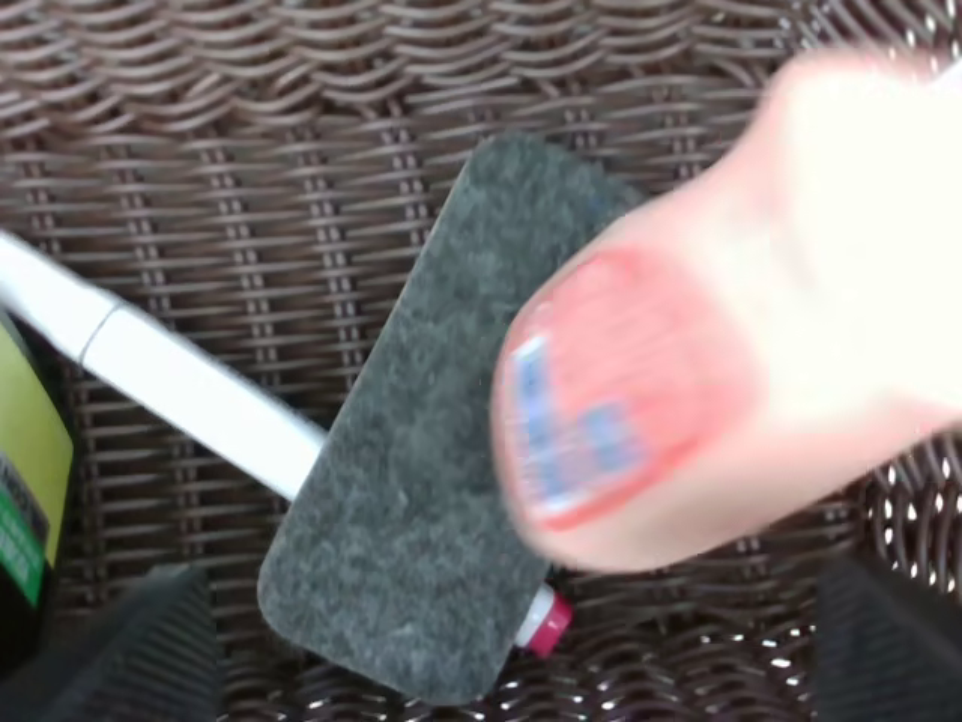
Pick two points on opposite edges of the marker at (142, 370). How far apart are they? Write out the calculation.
Actual size ≈ 1.6 cm
Edges: (126, 396), (169, 331)
Size in the image = √((169 - 126)² + (396 - 331)²) = 78 px
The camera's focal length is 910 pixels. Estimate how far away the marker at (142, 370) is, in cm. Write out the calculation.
Depth = focal length · actual size / size in the image = 910 · 1.6 / 78 = 18.7 cm
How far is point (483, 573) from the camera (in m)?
0.18
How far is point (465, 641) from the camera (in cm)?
17.7
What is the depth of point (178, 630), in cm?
10.2
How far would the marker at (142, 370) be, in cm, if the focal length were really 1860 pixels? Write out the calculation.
Depth = focal length · actual size / size in the image = 1860 · 1.6 / 78 = 38.2 cm
